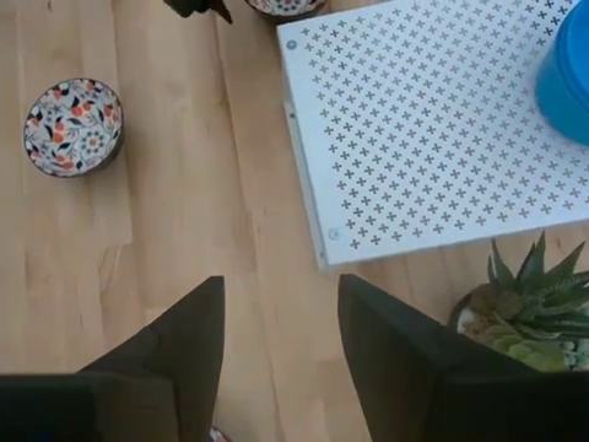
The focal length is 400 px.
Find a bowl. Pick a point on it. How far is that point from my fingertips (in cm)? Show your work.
Where the fingertips would meet: pixel (285, 291), depth: about 10.9 cm
Bowl: pixel (74, 127), depth: about 49.5 cm
Forward = object depth - fingertip depth = 49.5 - 10.9 = 38.6 cm
Right of the fingertips: about -22.6 cm
Down from the fingertips: about -13.9 cm
Distance = sqrt(forward^2 + right^2 + down^2) = sqrt(38.6^2 + (-22.6)^2 + (-13.9)^2) = 46.8 cm
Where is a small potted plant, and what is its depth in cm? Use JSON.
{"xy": [535, 313], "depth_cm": 31.7}
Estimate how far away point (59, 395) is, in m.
0.035
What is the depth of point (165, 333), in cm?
7.1
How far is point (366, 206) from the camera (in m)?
0.314
